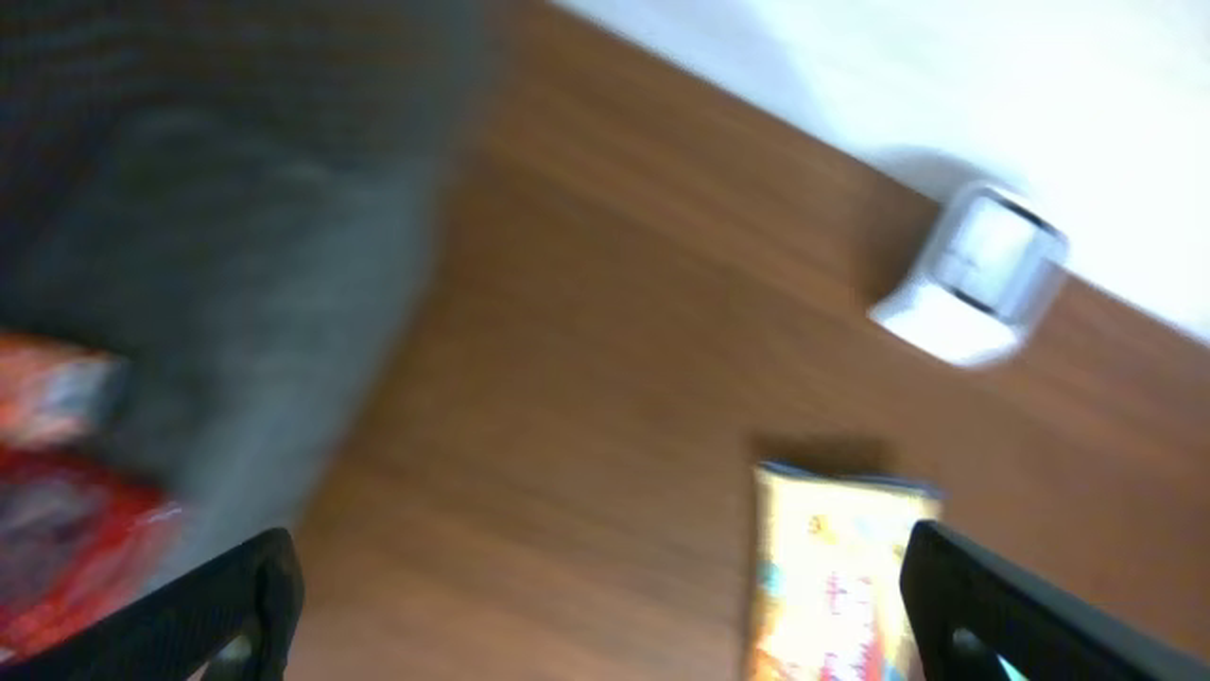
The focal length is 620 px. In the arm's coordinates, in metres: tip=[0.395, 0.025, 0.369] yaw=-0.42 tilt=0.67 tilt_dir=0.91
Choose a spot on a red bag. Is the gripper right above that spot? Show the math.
Red bag: pixel (86, 523)
Spot straight below the gripper: (509, 478)
Error right in the image ≈ -0.258 m
Error up in the image ≈ -0.026 m
Image right, in the arm's axes = (cos(yaw), sin(yaw)) = (cos(-0.42), sin(-0.42)) = (0.913, -0.408)
Image up, in the arm's axes = (-sin(yaw), cos(yaw)) = (0.408, 0.913)
Move = error right × image right + error up × image up = -0.258 × (0.913, -0.408) + (-0.026) × (0.408, 0.913) = (-0.246, 0.082) m
Goal = tip + move = (0.395, 0.025) + (-0.246, 0.082) = (0.149, 0.107) m
Length of the move = √((-0.246)² + 0.082²) = 0.259 m
Lined up (within 0.02 m)? 0.259 ≥ 0.02, so no
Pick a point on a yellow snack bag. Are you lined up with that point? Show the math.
Yellow snack bag: pixel (829, 617)
Spot straight below the gripper: (509, 478)
Error right in the image ≈ 0.236 m
Error up in the image ≈ -0.100 m
Image right, in the arm's axes = (cos(yaw), sin(yaw)) = (cos(-0.42), sin(-0.42)) = (0.913, -0.408)
Image up, in the arm's axes = (-sin(yaw), cos(yaw)) = (0.408, 0.913)
Move = error right × image right + error up × image up = 0.236 × (0.913, -0.408) + (-0.100) × (0.408, 0.913) = (0.175, -0.188) m
Goal = tip + move = (0.395, 0.025) + (0.175, -0.188) = (0.570, -0.163) m
Length of the move = √(0.175² + (-0.188)²) = 0.257 m
Lined up (within 0.02 m)? 0.257 ≥ 0.02, so no
